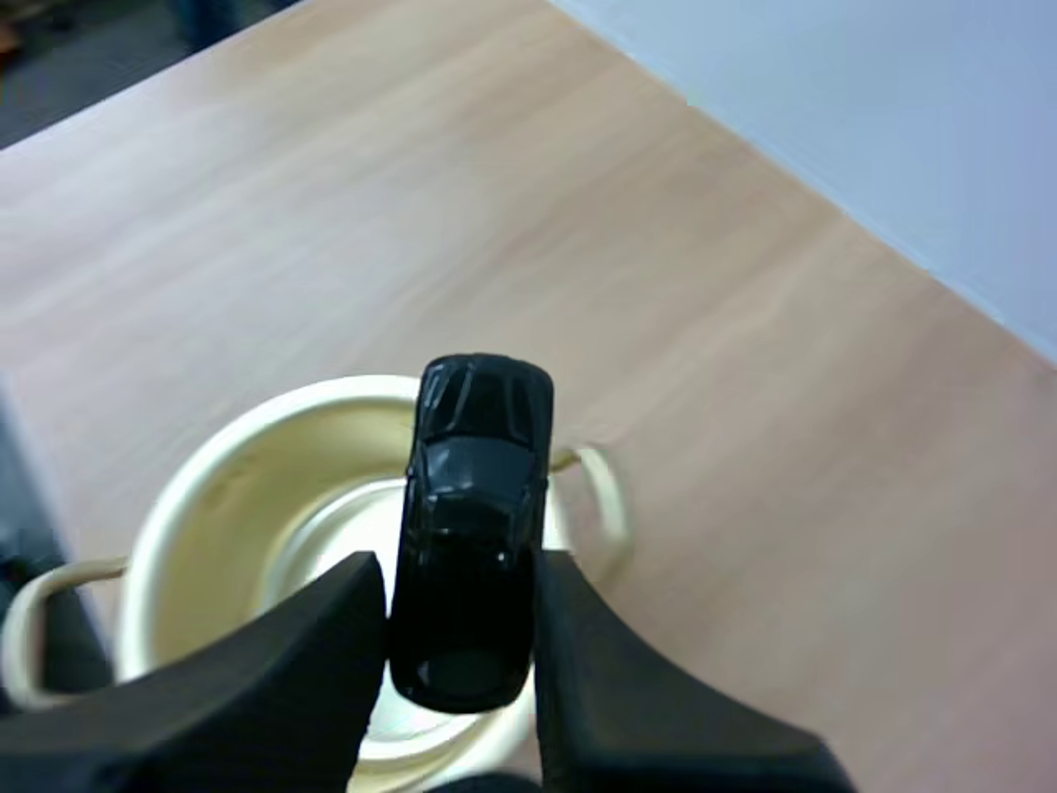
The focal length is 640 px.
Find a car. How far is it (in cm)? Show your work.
Position in the image: (476, 498)
Edge pixels: (452, 713), (493, 355)
Size in the image = √((493 − 452)² + (713 − 355)²) = 360 px
Physical size ≈ 6.5 cm
Distance from the camera = focal length × physical size / size in the image = 640 × 6.5 / 360 = 11.6 cm
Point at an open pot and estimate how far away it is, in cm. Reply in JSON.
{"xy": [217, 443], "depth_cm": 25.8}
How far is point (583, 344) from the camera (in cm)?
35.2
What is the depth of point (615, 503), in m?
0.31
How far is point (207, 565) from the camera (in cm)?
26.1
